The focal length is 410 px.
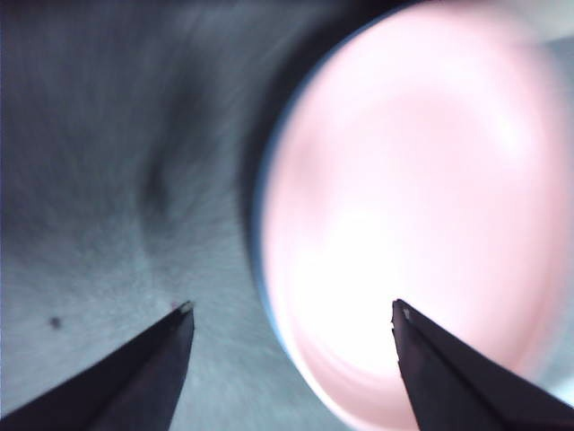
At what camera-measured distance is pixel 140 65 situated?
157 mm

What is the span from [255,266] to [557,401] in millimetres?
132

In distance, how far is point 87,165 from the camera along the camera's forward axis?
0.501 feet

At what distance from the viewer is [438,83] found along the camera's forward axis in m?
0.216

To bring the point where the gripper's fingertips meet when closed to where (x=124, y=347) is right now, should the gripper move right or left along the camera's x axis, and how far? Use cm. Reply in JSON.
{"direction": "left", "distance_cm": 4.0}

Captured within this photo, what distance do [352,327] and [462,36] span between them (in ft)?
0.506

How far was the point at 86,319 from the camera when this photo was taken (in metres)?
0.158

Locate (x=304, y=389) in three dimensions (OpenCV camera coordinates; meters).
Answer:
(0.005, 0.087, 0.206)

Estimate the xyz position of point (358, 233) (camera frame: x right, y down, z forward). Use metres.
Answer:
(0.033, 0.009, 0.206)

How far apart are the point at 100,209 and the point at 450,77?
0.600ft

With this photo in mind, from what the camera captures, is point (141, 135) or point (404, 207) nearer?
point (141, 135)

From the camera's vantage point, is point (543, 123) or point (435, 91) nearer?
point (435, 91)

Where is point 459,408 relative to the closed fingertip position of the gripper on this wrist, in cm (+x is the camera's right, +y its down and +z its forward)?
(3.2, 0.9, -4.1)

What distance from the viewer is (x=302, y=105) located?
0.549 feet

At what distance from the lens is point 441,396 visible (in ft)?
0.294

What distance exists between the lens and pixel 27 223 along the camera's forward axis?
0.146 metres

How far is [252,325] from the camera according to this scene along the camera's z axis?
0.621 feet

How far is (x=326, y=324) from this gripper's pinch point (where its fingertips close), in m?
0.078

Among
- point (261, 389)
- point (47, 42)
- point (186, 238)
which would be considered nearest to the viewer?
point (47, 42)

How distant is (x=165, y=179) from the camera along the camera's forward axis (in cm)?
16.6

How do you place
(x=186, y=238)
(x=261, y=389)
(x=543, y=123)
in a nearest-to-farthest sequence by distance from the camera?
(x=186, y=238), (x=261, y=389), (x=543, y=123)

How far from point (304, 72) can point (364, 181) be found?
6.0cm

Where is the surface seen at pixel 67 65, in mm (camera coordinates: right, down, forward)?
(-81, -54, 146)

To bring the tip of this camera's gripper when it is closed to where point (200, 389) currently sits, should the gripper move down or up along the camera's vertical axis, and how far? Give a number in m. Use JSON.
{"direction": "down", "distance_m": 0.047}

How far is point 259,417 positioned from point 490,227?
16.8 centimetres

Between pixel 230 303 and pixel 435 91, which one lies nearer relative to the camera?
pixel 230 303

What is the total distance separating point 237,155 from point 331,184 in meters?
0.047
